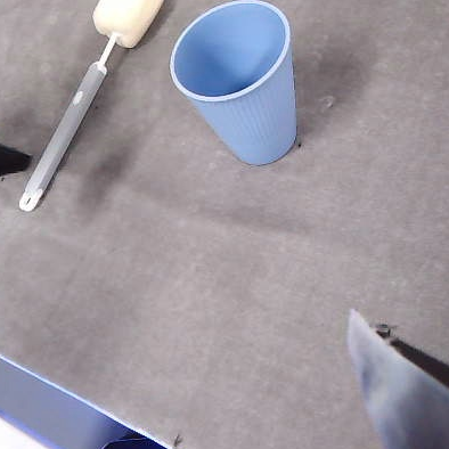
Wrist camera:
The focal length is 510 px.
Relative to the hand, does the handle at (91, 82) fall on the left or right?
Left
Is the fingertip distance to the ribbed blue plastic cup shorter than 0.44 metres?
Yes
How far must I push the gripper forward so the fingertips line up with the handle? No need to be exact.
0.42 metres
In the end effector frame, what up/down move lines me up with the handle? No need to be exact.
Up by 0.03 metres
